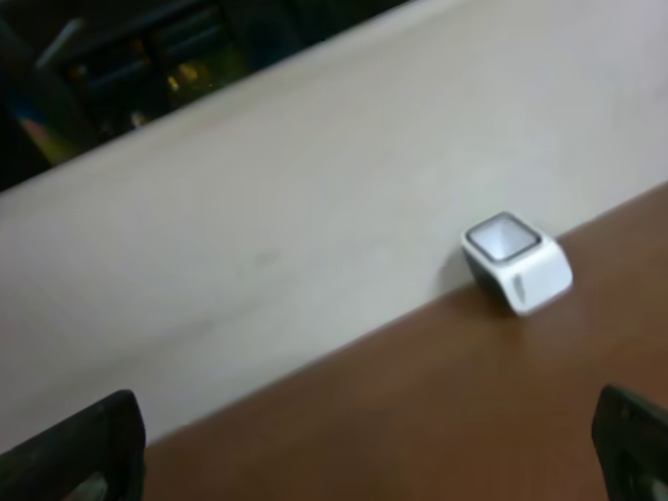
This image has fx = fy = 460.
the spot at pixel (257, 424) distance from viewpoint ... 61 centimeters
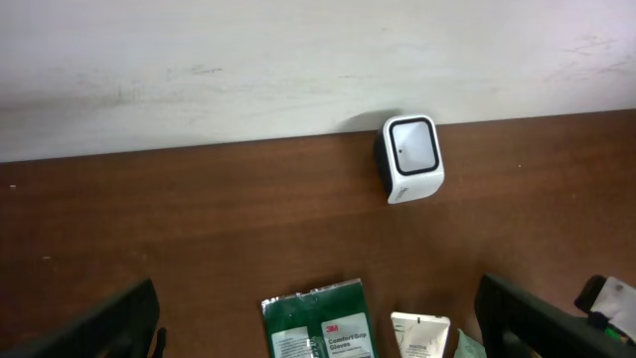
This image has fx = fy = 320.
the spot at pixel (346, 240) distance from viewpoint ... 51 centimeters
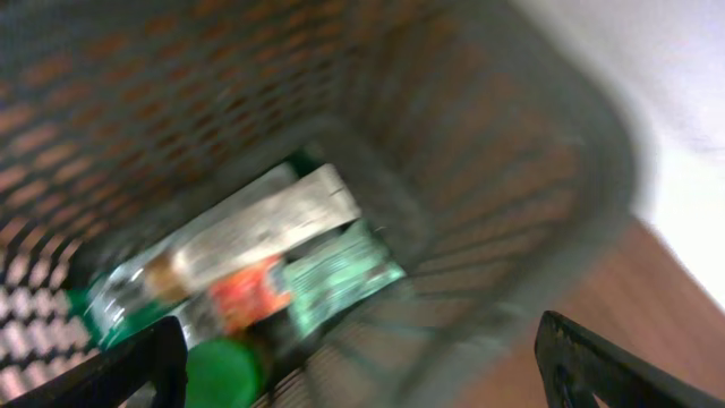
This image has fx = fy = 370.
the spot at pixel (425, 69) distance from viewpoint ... 34 centimeters
